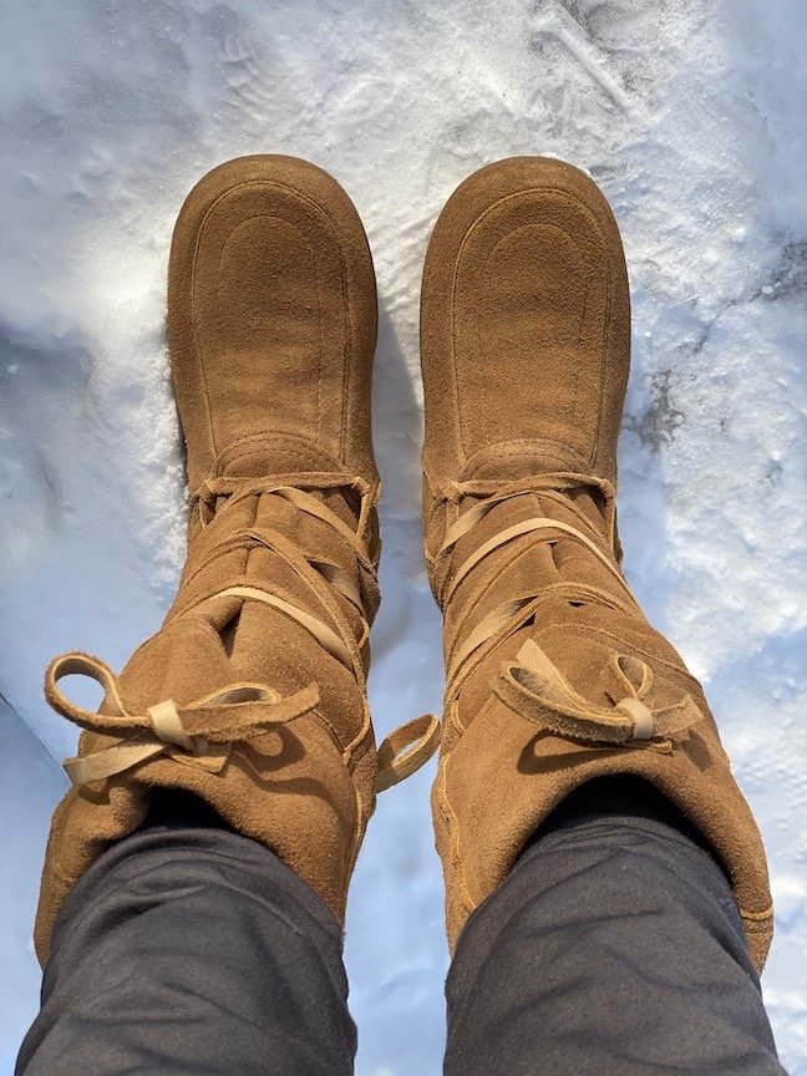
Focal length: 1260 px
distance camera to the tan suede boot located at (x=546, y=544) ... 52cm
